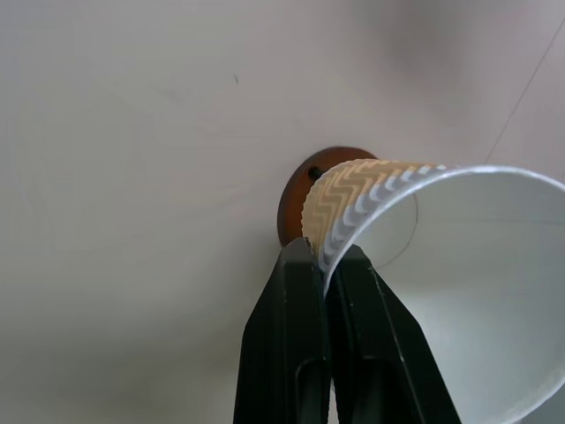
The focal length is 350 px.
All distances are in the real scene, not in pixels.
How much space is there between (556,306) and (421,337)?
0.056m

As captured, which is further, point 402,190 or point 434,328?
point 434,328

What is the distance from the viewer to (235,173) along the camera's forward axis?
226 millimetres

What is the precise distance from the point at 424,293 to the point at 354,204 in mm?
69

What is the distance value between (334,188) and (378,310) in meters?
0.037

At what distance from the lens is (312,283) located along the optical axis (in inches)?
2.67

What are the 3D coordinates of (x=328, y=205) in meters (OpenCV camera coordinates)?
(0.013, -0.002, 0.088)

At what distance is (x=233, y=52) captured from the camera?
8.15 inches

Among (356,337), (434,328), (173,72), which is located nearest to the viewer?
(356,337)

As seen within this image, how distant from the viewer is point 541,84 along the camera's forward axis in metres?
0.358

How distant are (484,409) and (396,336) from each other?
5.5 cm

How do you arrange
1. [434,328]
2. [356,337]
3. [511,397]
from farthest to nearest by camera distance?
[434,328], [511,397], [356,337]

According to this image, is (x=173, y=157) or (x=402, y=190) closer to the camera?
(x=402, y=190)

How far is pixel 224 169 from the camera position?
222 millimetres

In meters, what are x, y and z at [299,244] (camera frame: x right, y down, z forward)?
(0.005, 0.008, 0.081)

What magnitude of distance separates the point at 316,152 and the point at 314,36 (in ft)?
0.248

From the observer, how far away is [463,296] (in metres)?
0.113

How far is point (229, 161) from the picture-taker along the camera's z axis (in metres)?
0.222

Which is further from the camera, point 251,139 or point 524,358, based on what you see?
point 251,139

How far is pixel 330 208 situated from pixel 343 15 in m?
0.200

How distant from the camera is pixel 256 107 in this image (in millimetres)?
221

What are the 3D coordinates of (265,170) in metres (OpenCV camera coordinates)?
(-0.008, -0.028, 0.235)

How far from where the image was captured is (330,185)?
96 millimetres
